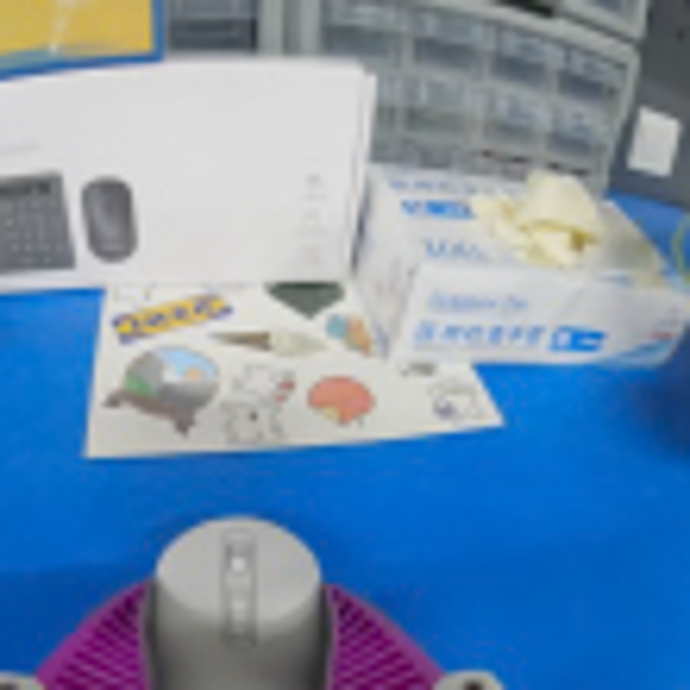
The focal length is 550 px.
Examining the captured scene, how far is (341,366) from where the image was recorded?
0.967 feet

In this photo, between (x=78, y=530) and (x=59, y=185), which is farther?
(x=59, y=185)

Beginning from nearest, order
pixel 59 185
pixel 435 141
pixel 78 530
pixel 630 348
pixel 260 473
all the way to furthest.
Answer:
pixel 78 530, pixel 260 473, pixel 59 185, pixel 630 348, pixel 435 141

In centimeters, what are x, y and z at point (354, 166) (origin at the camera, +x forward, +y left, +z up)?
(30.1, -0.8, 10.1)

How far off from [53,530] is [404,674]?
16.1 centimetres

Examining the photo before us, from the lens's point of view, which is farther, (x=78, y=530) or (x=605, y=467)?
(x=605, y=467)

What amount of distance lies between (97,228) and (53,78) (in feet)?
0.310

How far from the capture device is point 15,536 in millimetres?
186

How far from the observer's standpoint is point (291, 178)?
0.298 meters

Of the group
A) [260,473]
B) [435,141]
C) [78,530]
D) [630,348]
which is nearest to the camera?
[78,530]

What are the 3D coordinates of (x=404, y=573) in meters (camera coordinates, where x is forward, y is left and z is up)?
(0.210, -0.027, -0.092)

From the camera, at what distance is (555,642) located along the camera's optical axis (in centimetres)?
19.4

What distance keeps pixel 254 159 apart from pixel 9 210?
14.3 centimetres

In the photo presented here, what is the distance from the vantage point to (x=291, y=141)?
11.13 inches

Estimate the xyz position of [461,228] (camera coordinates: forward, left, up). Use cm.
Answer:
(29.2, -6.5, 6.3)

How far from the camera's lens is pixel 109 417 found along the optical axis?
0.243 meters

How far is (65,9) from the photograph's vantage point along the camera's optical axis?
8.06 inches

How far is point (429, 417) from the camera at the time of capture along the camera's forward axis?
277 mm

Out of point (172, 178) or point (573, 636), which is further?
point (172, 178)

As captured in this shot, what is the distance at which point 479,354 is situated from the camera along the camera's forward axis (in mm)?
308

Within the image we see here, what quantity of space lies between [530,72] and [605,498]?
0.942 feet

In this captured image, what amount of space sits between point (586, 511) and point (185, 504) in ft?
0.637

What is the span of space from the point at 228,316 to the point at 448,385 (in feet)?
0.425
